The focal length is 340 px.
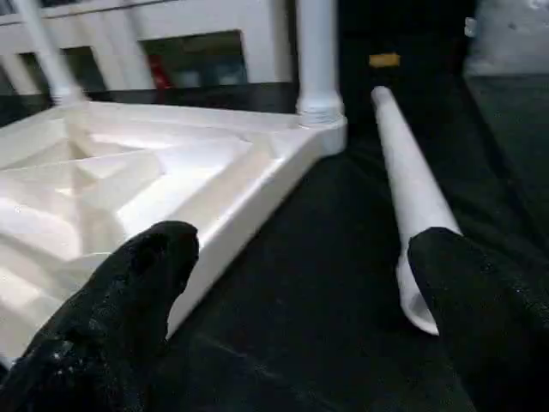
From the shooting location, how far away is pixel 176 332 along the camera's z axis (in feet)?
0.720

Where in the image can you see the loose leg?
[411, 184]

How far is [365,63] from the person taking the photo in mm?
681
